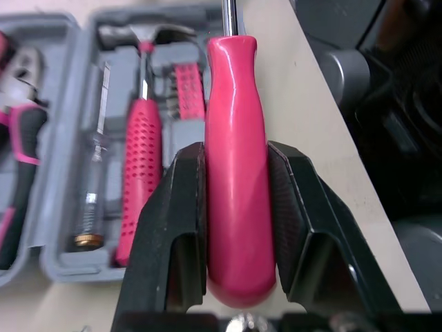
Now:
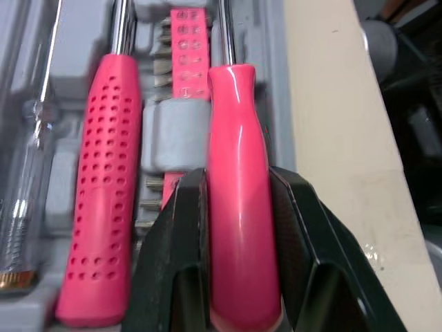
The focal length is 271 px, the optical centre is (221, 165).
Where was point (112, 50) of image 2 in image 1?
[139, 96]
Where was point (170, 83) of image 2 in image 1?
[178, 112]
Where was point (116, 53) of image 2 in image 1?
[142, 98]
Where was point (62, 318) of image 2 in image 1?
[120, 259]
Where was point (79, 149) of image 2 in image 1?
[123, 159]
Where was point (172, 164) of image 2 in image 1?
hidden
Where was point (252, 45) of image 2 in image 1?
hidden
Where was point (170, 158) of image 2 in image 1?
hidden
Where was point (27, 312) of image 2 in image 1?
[100, 255]
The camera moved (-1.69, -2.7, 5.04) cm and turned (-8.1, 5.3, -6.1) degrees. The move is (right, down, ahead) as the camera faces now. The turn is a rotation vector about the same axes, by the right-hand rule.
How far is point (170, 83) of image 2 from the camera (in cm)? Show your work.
In image 1: (178, 112)
Lens distortion: small
Without the rotation = (178, 112) rotated by (8.1, -5.3, 6.1) degrees = (158, 63)
Shift in y = 63 − 83 = -20 px
Pixels from centre = 63 − 165 = -102 px
Depth = (focal length × move down − pixels from centre × move ahead) / shift = (271 × (-2.7) − (-102) × 5.04) / (-20) = (-731.7 − (-514.08)) / (-20) = -217.62 / (-20) = 10.9 cm
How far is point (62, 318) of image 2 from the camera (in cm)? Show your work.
In image 1: (120, 259)
Lens distortion: small
Without the rotation = (120, 259) rotated by (8.1, -5.3, 6.1) degrees = (87, 208)
Shift in y = 208 − 318 = -110 px
Pixels from centre = 208 − 165 = 43 px
Depth = (focal length × move down − pixels from centre × move ahead) / shift = (271 × (-2.7) − 43 × 5.04) / (-110) = (-731.7 − 216.72) / (-110) = -948.42 / (-110) = 8.6 cm
